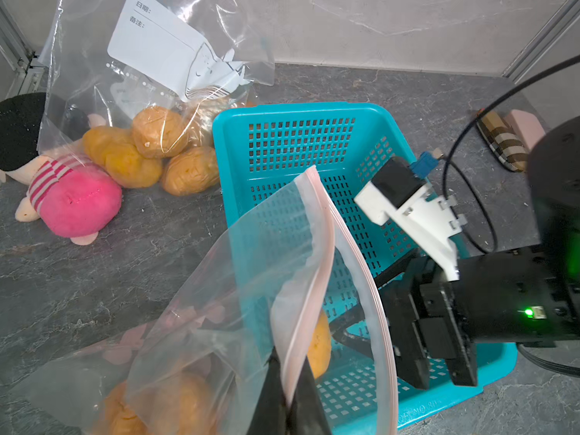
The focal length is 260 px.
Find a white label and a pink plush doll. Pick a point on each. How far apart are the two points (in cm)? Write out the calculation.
White label: at (155, 44), depth ~ 27.4 cm
Pink plush doll: at (73, 195), depth ~ 29.7 cm
Difference in the image plane ~ 18.2 cm
Depth difference = 29.7 - 27.4 = 2.3 cm
Straight-line distance = sqrt(difference in the image plane**2 + depth difference**2) = sqrt(18.2**2 + 2.3**2) = 18.3 cm
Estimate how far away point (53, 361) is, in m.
0.275
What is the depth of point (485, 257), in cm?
17.5
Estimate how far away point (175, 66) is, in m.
0.284
